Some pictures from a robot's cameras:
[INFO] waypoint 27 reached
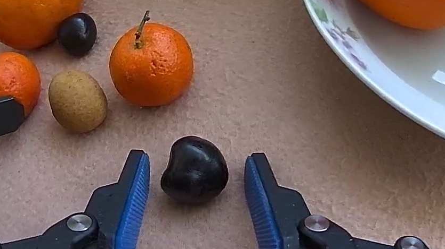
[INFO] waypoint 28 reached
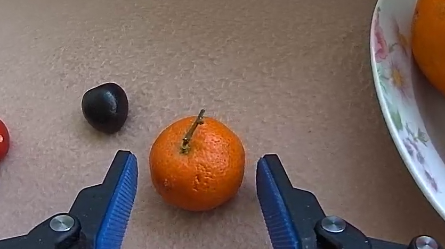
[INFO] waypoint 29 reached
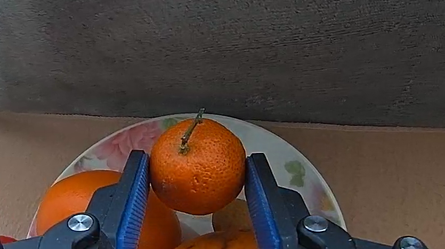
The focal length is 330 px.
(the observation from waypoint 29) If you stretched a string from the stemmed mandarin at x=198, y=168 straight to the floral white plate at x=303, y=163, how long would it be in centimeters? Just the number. 7.4
